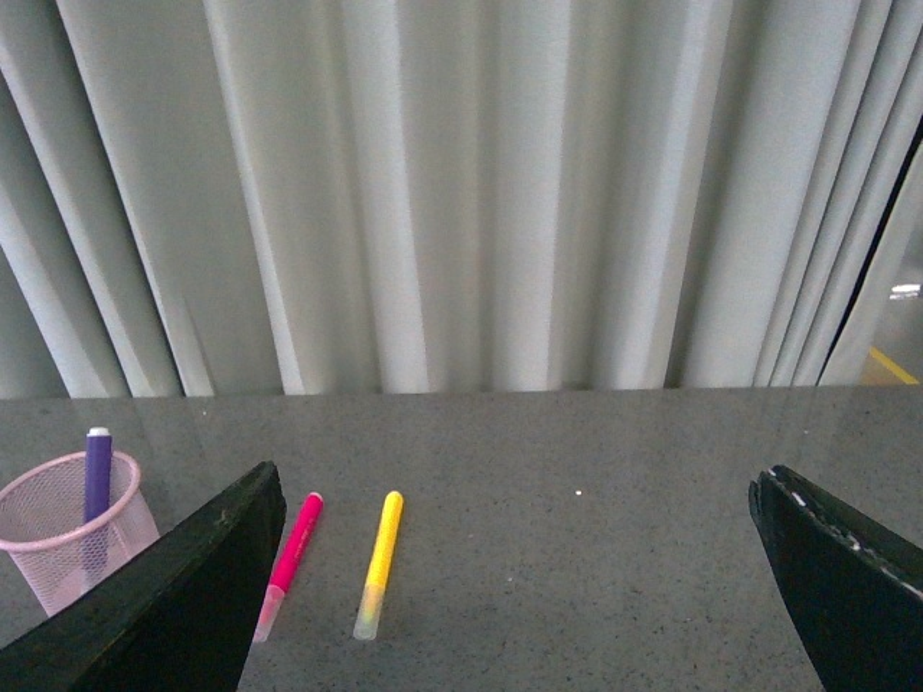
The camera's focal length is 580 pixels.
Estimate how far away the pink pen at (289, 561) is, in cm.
47.2
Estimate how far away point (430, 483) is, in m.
0.529
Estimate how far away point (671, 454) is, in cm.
56.0
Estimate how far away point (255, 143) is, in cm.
52.1
